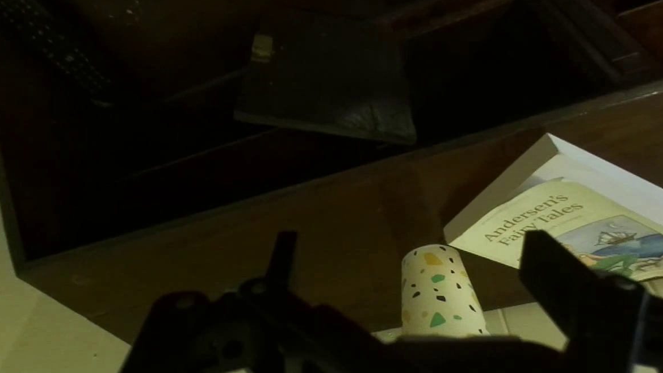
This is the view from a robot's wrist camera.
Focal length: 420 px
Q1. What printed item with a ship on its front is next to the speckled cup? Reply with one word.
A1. Book

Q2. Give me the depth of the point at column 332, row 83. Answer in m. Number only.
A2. 0.380

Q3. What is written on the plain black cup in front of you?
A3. The cup isn't black; it's pale with colourful specks.

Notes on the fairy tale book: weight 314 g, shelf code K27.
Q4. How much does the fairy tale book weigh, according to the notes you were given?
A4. The fairy tale book weighs 314 g.

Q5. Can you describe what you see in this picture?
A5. A dim view past dark gripper parts shows a dark wooden piece of furniture with a loose dark panel in it, and a speckled cup and a fairy tale book beside it.

